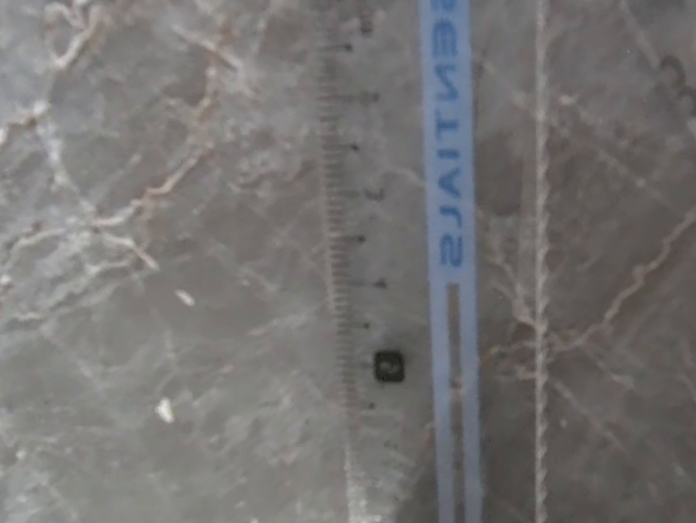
- Find the depth of the spot at pixel (182, 176).
A. 15.5 cm
B. 41.4 cm
C. 25.3 cm
D. 9.5 cm
- D. 9.5 cm
- What depth does the camera see the spot at pixel (199, 317) at?
A. 19.1 cm
B. 73.1 cm
C. 9.8 cm
D. 37.4 cm
- C. 9.8 cm
- Range to the spot at pixel (586, 224)?
A. 14.4 cm
B. 50.3 cm
C. 26.9 cm
D. 7.7 cm
- D. 7.7 cm
